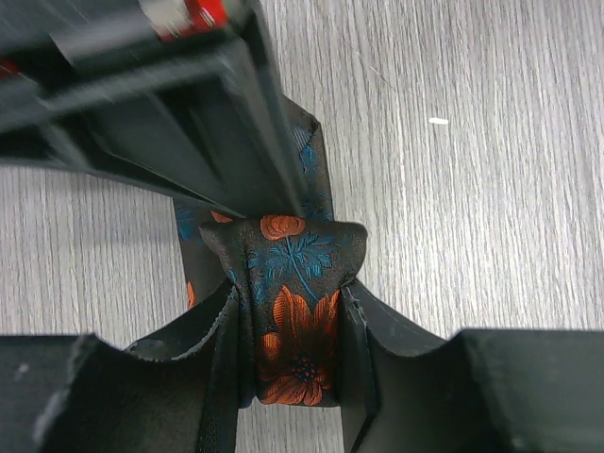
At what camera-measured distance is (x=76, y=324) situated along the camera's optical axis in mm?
185

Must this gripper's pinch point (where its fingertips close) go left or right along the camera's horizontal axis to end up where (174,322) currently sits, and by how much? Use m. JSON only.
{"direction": "left", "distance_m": 0.028}

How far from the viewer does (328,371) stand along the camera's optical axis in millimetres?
122

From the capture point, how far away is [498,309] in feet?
0.553

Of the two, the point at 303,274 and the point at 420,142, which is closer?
the point at 303,274

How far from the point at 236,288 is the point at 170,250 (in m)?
0.076

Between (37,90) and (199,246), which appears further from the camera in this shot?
(199,246)

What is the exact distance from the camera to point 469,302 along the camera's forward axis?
0.170 meters

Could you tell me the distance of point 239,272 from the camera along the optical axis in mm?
125

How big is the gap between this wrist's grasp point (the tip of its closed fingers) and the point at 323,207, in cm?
3.0

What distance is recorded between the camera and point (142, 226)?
0.606 feet

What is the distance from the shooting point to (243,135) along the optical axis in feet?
0.374

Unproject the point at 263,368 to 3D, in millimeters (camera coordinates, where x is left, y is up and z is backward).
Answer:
(13, -45, -120)

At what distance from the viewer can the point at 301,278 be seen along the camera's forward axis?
125mm

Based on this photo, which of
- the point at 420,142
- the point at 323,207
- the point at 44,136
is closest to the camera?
the point at 44,136

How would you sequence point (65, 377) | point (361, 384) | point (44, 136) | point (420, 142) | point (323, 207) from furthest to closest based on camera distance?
point (420, 142)
point (323, 207)
point (44, 136)
point (361, 384)
point (65, 377)

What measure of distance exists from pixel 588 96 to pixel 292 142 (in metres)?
0.145

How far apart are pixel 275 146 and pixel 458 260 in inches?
4.14

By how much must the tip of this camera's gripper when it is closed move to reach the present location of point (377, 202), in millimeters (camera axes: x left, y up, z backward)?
(-39, 31, -26)

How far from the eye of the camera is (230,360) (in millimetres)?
99

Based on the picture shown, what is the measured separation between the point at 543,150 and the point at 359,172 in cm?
8.5

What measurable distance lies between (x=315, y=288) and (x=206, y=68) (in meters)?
0.074

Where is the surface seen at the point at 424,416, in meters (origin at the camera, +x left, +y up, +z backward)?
(-0.017, -0.027, -0.053)

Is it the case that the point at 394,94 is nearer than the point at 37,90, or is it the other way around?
the point at 37,90

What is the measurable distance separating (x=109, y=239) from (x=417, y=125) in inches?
6.36

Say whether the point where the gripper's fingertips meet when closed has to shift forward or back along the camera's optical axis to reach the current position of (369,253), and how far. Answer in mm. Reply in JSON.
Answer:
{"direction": "forward", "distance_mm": 25}

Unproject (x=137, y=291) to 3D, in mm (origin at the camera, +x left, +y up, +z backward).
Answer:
(82, -31, -183)
